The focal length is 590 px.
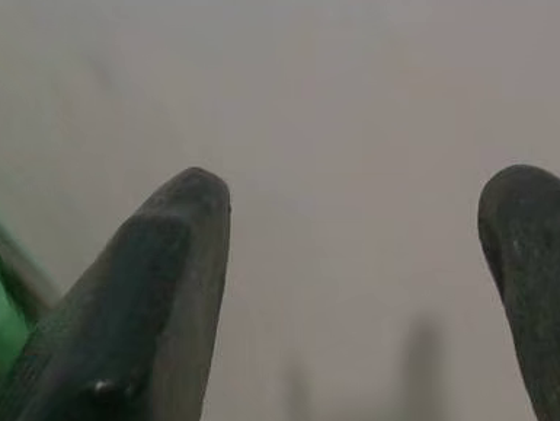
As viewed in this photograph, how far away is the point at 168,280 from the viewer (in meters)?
0.066

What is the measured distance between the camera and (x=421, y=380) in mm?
250

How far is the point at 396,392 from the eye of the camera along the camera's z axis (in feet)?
0.909

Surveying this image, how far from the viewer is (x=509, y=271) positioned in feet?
0.278

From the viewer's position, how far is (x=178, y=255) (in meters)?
0.070

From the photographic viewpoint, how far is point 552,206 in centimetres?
8.3

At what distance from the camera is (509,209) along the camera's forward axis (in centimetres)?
8.8

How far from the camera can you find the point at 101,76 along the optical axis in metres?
0.300

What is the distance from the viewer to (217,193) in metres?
0.089

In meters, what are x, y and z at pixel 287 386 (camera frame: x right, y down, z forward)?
(0.005, 0.116, 0.403)
